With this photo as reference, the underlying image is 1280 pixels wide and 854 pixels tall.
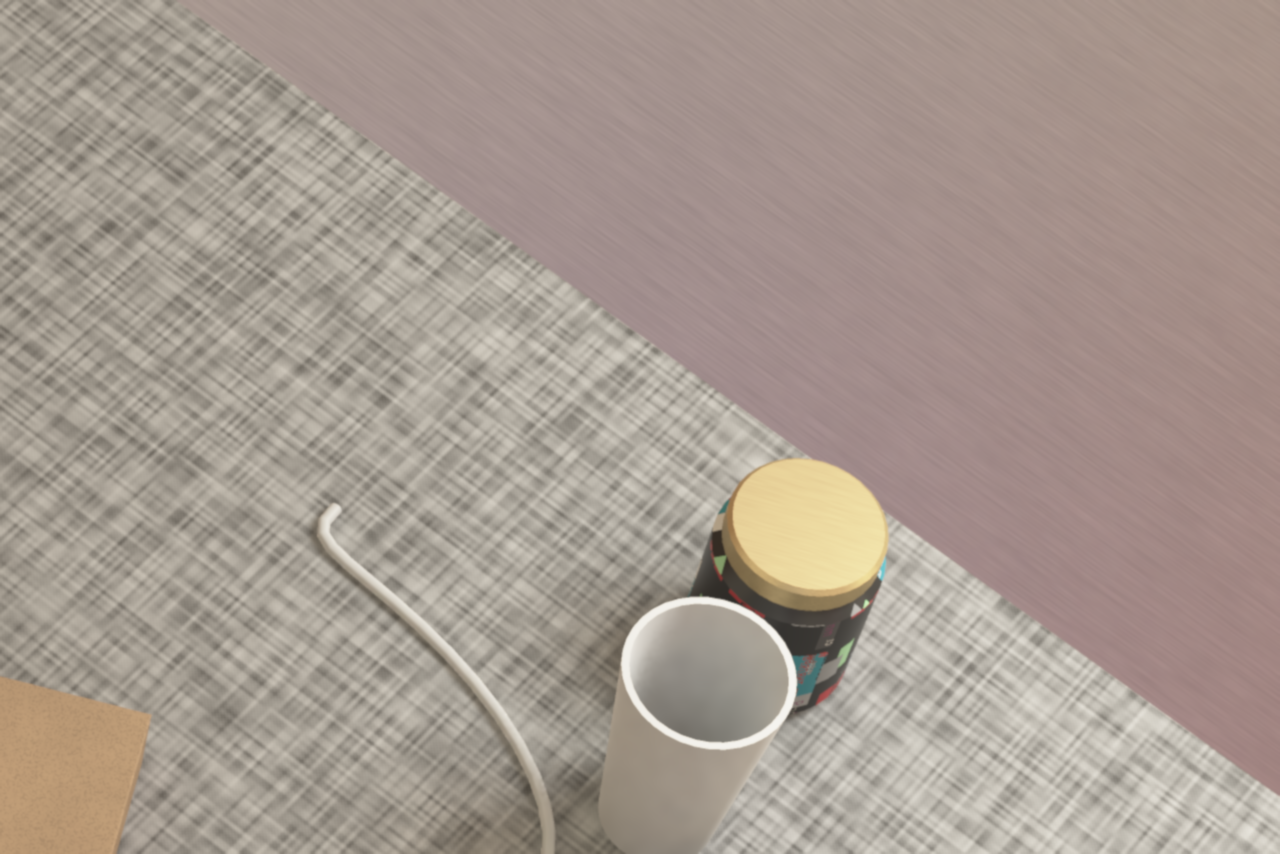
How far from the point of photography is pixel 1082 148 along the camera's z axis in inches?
136.40

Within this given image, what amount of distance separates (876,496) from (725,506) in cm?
120.3

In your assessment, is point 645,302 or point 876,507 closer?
point 876,507

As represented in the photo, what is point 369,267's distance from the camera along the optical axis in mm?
2199

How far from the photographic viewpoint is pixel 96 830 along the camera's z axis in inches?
77.38

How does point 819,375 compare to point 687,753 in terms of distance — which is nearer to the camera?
point 687,753

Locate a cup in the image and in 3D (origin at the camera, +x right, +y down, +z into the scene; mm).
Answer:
(696,696), at (23, 110, 2041)

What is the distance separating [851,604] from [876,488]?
1222 mm

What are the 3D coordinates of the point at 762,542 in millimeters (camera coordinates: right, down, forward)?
(50, 47, 2035)

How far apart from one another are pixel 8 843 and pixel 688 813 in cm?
27.3

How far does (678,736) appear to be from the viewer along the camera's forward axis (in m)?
1.958

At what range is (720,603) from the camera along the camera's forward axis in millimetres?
1997

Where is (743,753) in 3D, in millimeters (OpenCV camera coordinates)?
(41, 129, 1968)

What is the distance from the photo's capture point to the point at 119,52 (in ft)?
7.355

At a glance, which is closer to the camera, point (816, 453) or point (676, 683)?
point (676, 683)

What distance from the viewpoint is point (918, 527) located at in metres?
3.254

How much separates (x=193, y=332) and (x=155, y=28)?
169mm

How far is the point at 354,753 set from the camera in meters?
2.056
